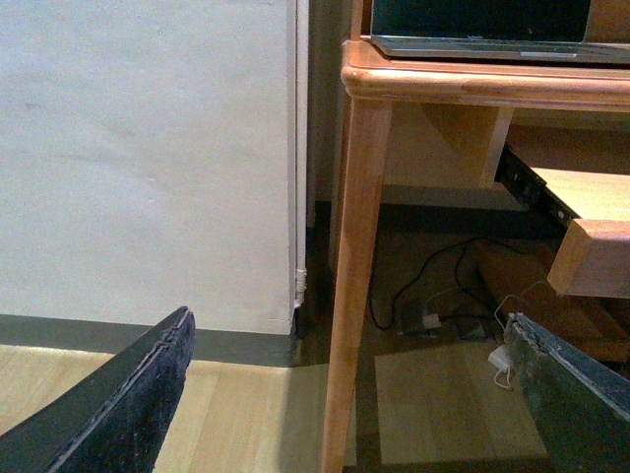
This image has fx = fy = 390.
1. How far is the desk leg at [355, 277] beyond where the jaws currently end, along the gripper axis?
about 301 mm
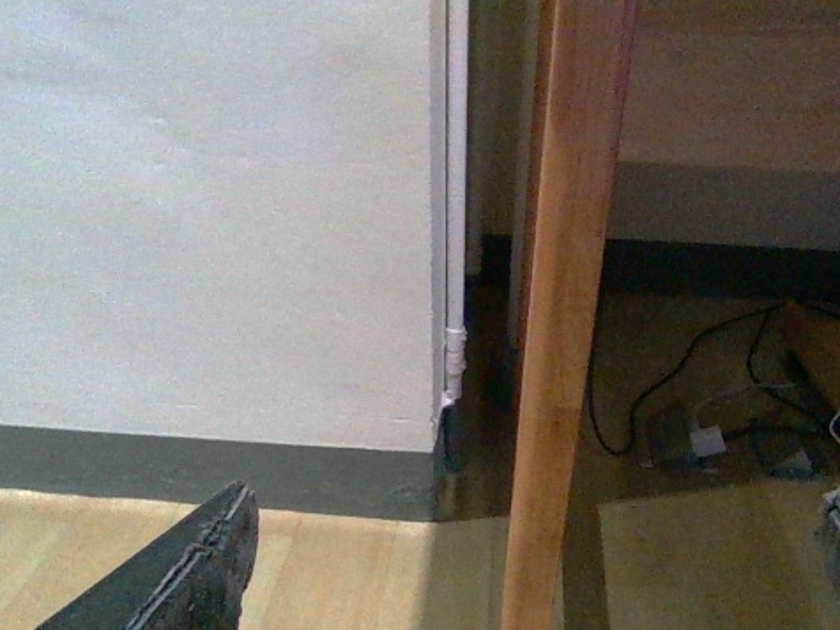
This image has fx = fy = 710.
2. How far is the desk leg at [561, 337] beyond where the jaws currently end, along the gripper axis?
about 301 mm
